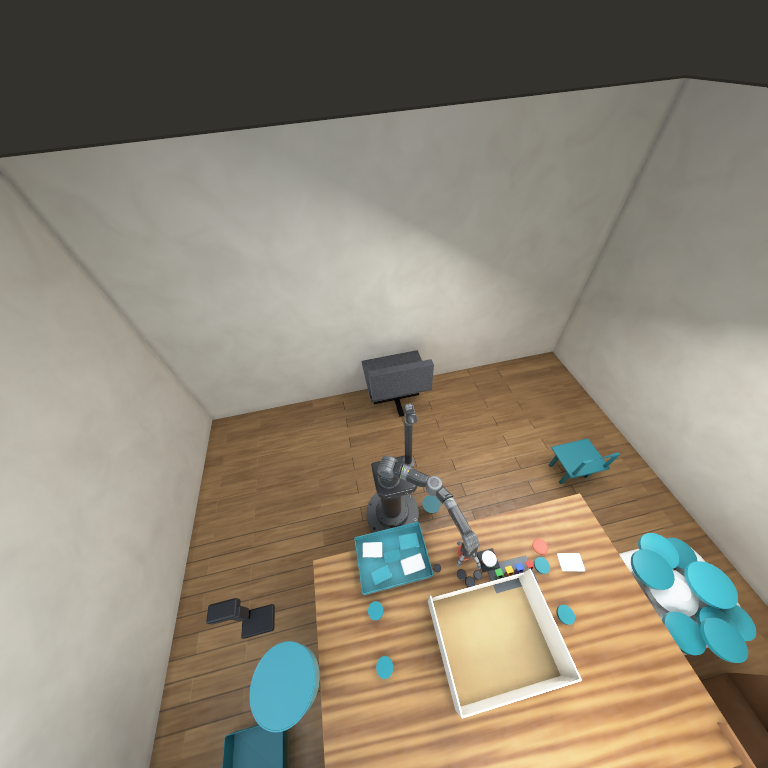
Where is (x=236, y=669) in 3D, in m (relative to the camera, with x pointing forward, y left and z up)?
(2.234, 1.063, -2.058)

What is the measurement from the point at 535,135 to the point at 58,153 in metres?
3.015

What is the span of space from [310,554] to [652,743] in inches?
89.55

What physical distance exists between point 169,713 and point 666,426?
4.458m

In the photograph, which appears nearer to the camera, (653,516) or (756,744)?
(756,744)

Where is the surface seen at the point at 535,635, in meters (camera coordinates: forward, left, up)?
(1.707, -0.835, -1.386)

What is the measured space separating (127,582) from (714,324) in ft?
14.758

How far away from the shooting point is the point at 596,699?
60.71 inches

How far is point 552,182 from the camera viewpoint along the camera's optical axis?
248.6 cm

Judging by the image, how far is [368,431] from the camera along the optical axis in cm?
347.5

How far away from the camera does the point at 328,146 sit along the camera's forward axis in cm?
201.2

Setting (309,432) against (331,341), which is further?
(309,432)

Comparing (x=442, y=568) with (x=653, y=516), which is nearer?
(x=442, y=568)

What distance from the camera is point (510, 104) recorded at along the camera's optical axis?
80.77 inches

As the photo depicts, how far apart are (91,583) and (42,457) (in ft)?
2.612

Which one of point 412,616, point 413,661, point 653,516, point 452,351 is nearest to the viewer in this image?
point 413,661

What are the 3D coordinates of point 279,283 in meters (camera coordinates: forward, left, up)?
(2.625, 0.885, 0.852)

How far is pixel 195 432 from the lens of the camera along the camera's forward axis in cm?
327.8

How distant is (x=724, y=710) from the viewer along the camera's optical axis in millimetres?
1964

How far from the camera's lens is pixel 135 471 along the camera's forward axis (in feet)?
7.663

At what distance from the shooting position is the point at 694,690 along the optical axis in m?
1.543

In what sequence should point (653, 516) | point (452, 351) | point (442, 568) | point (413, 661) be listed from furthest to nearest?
1. point (452, 351)
2. point (653, 516)
3. point (442, 568)
4. point (413, 661)

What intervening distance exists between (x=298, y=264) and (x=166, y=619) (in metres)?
2.928
